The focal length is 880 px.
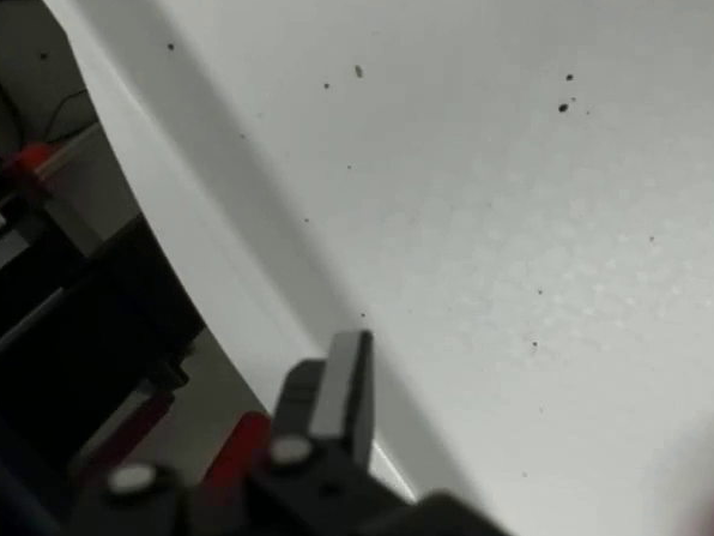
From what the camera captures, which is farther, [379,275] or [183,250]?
[183,250]

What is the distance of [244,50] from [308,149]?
0.135 feet

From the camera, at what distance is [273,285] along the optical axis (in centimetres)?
35.1

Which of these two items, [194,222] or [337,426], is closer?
[337,426]

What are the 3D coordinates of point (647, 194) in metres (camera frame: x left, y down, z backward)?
(-0.096, -0.024, -0.281)

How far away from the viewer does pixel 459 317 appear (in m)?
0.343

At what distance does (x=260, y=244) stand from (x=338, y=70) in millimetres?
80

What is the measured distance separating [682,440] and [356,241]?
149 millimetres

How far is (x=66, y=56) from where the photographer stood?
4.479ft

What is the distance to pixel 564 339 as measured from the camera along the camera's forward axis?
329mm

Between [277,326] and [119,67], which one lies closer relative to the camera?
[119,67]

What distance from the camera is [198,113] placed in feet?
1.095

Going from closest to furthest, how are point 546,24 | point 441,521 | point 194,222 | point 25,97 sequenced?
point 441,521, point 546,24, point 194,222, point 25,97

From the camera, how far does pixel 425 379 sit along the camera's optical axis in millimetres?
370

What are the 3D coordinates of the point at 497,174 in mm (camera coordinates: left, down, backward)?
(-49, -32, -301)

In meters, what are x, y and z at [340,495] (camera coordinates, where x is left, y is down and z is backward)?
(0.002, 0.028, -0.107)

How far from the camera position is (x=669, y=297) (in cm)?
29.9

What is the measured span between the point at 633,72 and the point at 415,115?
0.076m

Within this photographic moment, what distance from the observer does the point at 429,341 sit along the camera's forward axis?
0.357m

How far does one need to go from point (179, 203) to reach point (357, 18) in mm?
125

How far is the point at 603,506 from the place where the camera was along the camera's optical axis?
1.211ft

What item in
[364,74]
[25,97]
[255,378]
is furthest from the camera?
[25,97]
